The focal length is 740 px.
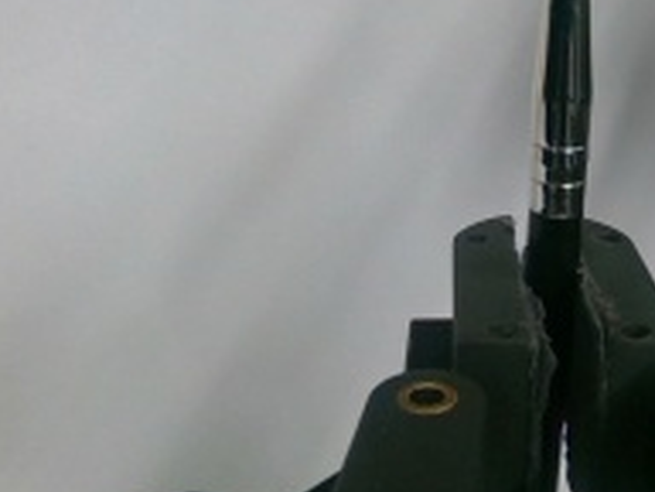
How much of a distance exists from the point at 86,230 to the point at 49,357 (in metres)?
0.04

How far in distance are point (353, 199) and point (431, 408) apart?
17.3 centimetres

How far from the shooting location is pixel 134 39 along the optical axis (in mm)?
273

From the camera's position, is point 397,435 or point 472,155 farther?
point 472,155

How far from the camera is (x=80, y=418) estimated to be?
0.21 metres

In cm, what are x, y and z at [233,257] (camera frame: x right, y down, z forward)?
(-2.7, 0.4, 23.4)

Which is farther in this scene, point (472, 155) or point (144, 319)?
point (472, 155)

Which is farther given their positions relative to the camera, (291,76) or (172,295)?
(291,76)

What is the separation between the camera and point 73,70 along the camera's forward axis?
0.27 m

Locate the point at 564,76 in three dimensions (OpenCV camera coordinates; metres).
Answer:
(0.028, -0.020, 0.085)

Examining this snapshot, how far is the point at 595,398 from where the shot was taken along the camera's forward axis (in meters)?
0.08

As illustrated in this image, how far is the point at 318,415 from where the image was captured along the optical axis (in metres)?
0.21

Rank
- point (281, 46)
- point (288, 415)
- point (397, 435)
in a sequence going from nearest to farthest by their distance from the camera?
point (397, 435), point (288, 415), point (281, 46)

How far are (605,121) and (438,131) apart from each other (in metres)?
0.06

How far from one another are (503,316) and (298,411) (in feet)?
0.44

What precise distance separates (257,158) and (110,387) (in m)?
0.08

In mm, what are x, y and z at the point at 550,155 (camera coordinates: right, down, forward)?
(28, -11, 89)

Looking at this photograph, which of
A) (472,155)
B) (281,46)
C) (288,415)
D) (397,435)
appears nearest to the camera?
(397,435)

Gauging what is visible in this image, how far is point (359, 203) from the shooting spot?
0.794 feet

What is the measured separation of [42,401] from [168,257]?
0.166 feet

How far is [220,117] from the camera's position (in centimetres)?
25.8

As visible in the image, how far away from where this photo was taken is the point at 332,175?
247 millimetres

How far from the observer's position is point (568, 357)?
0.09 m
